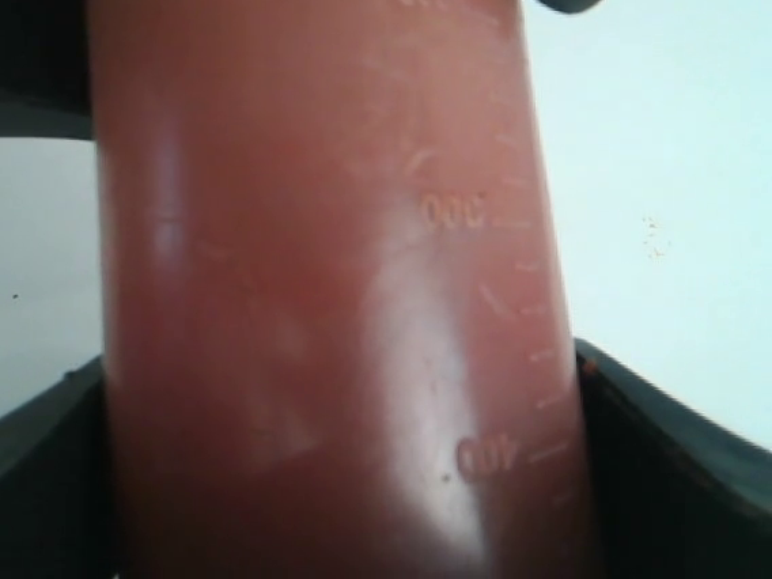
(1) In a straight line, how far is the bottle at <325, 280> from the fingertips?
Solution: About 0.055 m.
